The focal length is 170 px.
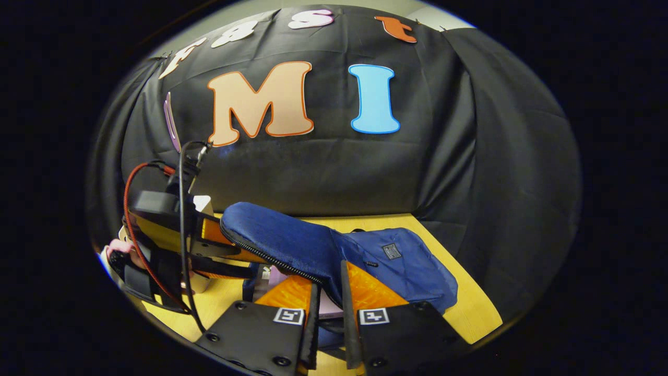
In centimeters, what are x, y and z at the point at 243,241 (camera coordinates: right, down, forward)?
(-6.7, 4.0, 10.4)

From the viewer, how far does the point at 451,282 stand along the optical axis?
20.8 cm

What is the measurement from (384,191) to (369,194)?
0.059 metres

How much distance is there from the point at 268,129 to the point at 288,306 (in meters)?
0.559

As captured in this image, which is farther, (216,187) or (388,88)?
(216,187)

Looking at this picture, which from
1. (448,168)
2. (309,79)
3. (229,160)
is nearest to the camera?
(309,79)

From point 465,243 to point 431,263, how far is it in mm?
643

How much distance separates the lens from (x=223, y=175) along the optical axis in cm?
54.3

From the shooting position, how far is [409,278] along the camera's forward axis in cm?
25.6

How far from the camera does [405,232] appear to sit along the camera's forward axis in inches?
15.99

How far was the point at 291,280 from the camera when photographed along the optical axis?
101mm

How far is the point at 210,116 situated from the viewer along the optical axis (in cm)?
42.4

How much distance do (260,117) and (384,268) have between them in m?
0.596

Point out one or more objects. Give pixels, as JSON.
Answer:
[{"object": "red cable", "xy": [126, 200]}]

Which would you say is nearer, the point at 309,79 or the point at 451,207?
the point at 309,79

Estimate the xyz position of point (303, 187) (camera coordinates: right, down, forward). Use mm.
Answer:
(-114, -22, 590)

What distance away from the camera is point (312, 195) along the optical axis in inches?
23.76

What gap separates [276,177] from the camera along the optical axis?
1.863 ft
